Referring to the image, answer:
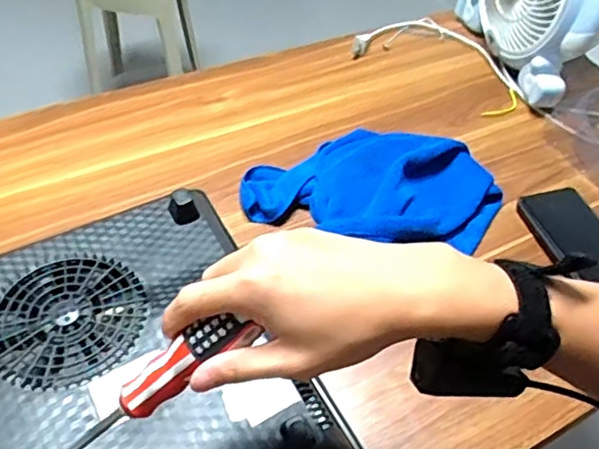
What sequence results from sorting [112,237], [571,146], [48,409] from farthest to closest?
[571,146] → [112,237] → [48,409]

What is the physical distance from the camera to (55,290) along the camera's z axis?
20.56 inches

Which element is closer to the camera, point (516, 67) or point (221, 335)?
point (221, 335)

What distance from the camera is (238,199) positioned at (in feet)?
2.160

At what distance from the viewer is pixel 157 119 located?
0.734 metres

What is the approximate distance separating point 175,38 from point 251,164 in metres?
1.073

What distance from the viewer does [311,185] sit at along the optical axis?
655mm

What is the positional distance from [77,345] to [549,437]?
391mm

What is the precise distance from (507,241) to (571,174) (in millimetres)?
149

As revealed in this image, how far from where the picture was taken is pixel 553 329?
32.4 cm

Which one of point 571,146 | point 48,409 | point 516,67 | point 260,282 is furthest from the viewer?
point 516,67

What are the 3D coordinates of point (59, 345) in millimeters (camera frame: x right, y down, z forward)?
(-186, 94, 492)

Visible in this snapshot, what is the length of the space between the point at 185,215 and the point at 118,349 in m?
0.145

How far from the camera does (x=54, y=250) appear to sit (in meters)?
0.561

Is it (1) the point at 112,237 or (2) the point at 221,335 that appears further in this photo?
(1) the point at 112,237

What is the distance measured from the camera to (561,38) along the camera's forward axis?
2.438ft

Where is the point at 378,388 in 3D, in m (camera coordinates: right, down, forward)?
(0.070, 0.142, 0.532)

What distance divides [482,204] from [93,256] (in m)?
0.399

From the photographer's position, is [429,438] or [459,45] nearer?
[429,438]

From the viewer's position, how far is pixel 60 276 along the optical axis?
0.530 meters

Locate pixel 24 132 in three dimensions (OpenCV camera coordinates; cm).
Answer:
(-31.5, -10.7, 71.1)

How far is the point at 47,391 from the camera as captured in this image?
0.468 metres

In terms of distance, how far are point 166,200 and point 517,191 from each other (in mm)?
406
